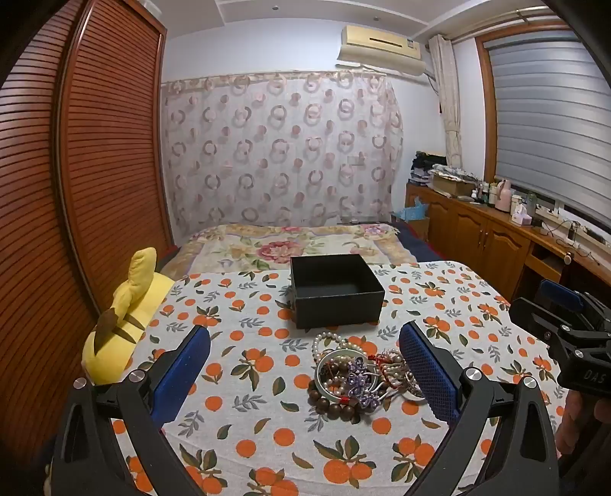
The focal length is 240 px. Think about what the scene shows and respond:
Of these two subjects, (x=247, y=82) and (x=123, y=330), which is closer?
(x=123, y=330)

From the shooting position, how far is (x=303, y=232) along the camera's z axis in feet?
4.933

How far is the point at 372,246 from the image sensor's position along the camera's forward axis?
1.316 meters

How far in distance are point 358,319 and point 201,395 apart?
24.0 centimetres

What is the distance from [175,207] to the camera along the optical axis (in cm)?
204.6

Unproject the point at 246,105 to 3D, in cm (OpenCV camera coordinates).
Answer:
(-52.9, -139.2, 174.7)

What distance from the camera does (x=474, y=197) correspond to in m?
1.517

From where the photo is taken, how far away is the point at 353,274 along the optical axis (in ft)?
1.435

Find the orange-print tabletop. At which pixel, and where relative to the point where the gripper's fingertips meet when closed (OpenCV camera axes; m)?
(237, 385), offset (-0.080, 0.114, 0.110)

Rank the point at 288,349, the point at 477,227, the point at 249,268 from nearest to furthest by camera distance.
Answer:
the point at 288,349
the point at 249,268
the point at 477,227

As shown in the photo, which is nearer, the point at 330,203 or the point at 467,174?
the point at 467,174

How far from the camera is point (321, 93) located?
1772 mm

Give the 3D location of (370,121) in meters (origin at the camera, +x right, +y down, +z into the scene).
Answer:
(0.621, -1.327, 1.913)

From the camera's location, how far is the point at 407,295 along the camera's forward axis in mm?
404

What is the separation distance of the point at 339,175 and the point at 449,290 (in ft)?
6.351

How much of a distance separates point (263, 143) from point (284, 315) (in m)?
1.969

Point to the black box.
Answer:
(336,290)

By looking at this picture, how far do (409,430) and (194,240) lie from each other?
1375 mm

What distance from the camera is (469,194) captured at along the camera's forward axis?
1555 mm
